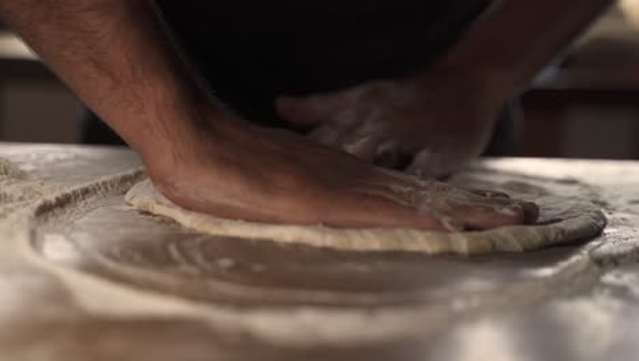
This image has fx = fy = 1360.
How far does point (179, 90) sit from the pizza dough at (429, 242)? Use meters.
They're about 0.157 m apart.
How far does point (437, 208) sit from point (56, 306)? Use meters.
They're about 0.216 m apart.
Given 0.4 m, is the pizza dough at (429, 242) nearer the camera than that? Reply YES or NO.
NO
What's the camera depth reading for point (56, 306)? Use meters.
Around 0.578 m.
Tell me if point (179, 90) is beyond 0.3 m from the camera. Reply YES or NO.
YES
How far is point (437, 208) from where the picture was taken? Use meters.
The depth is 0.702 m.
